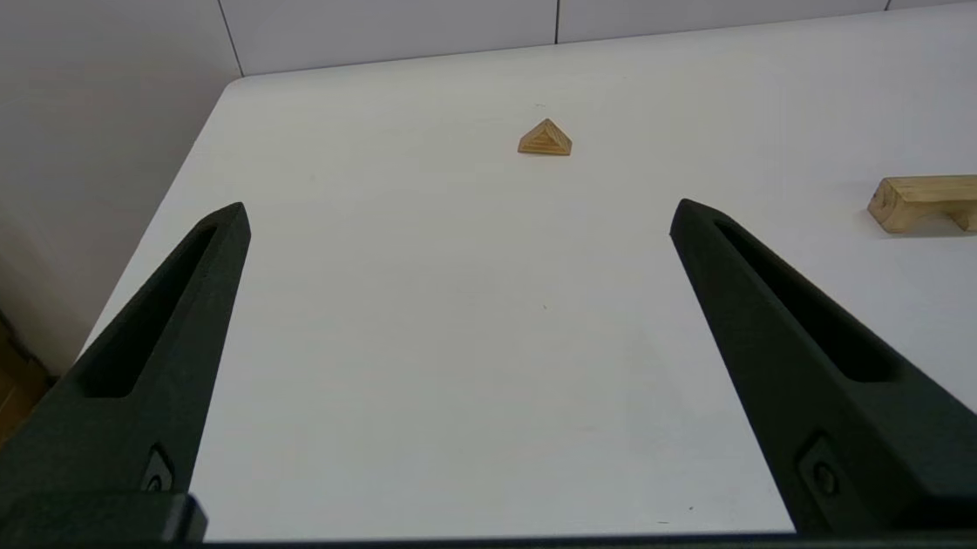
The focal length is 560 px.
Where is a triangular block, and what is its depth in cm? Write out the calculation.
Pixel: (545, 138)
Opposite edges: (524, 135), (569, 138)
Size in pixels = √((569 − 524)² + (138 − 135)²) = 45 px
True size ≈ 4.1 cm
Depth = focal length × true size ÷ size in pixels = 560 × 4.1 ÷ 45 = 51.0 cm
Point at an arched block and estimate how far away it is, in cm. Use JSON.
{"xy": [920, 202], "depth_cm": 38.2}
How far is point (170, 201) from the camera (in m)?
0.517
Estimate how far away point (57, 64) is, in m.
0.705
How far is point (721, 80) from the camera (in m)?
0.601
